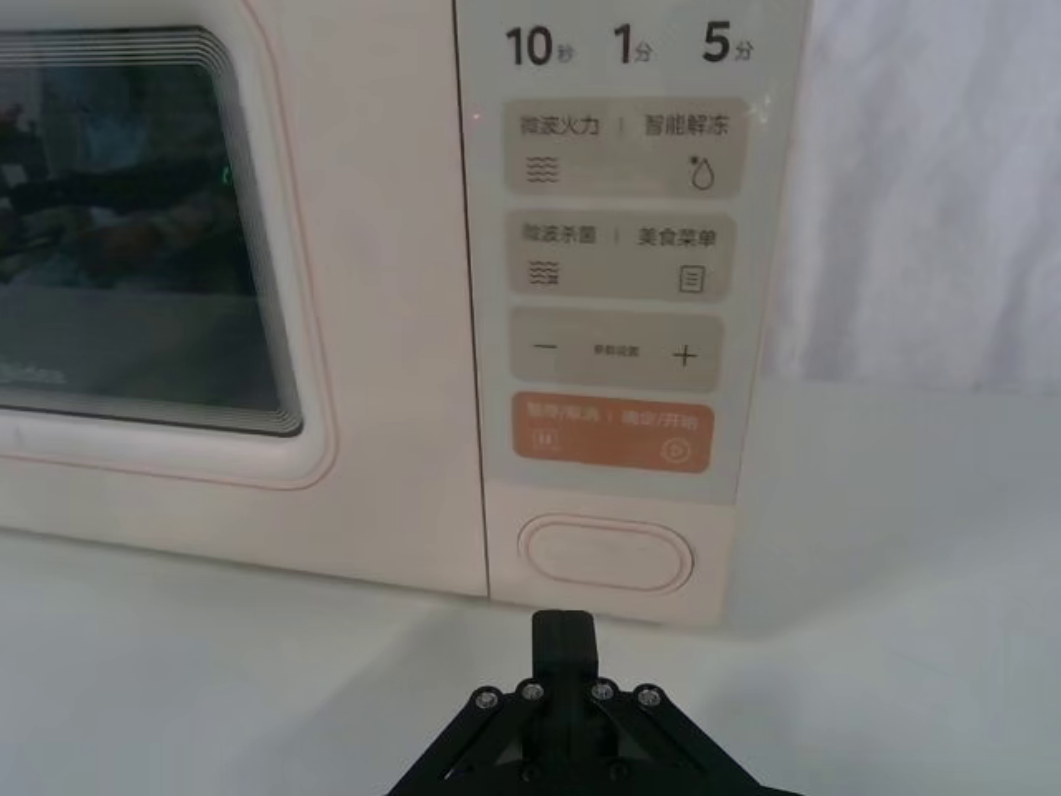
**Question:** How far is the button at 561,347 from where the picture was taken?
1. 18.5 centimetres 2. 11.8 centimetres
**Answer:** 1

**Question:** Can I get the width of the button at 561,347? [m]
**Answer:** 0.021 metres

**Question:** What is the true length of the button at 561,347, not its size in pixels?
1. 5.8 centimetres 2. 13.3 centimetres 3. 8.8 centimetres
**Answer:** 1

